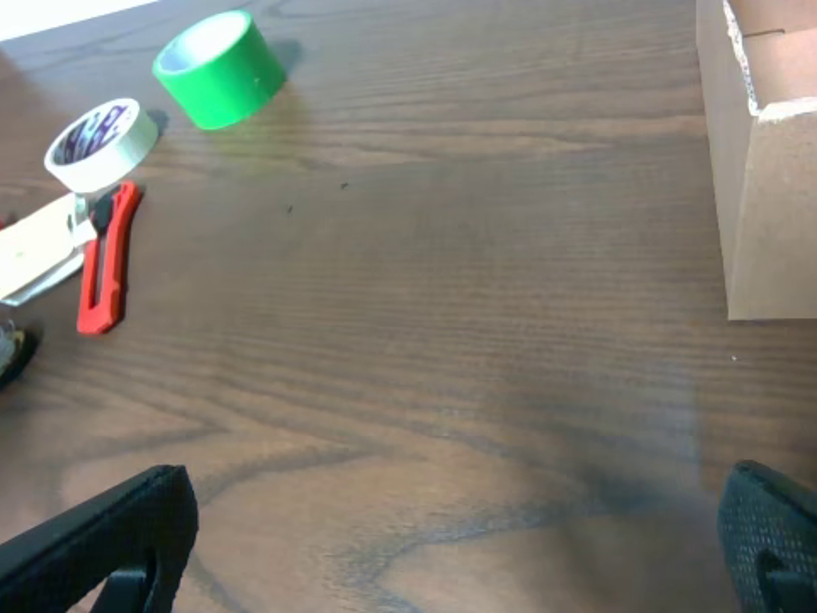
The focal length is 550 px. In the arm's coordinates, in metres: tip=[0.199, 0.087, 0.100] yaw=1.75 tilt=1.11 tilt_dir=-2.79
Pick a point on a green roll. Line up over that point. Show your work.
Green roll: at (217, 68)
Going straight down, the gripper lands at: (561, 608)
Error right in the picture ≈ -0.205 m
Error up in the picture ≈ 0.350 m
Picture right, in the arm's axes = (cos(yaw), sin(yaw)) = (cos(1.75), sin(1.75)) = (-0.178, 0.984)
Picture up, in the arm's axes = (-sin(yaw), cos(yaw)) = (-0.984, -0.178)
Move = error right × picture right + error up × picture up = -0.205 × (-0.178, 0.984) + 0.350 × (-0.984, -0.178) = (-0.308, -0.264) m
Target = tip + move = (0.199, 0.087) + (-0.308, -0.264) = (-0.109, -0.177) m
Length of the move = √((-0.308)² + (-0.264)²) = 0.406 m
Lined up before moving (within 0.02 m)? 0.406 ≥ 0.02, so no
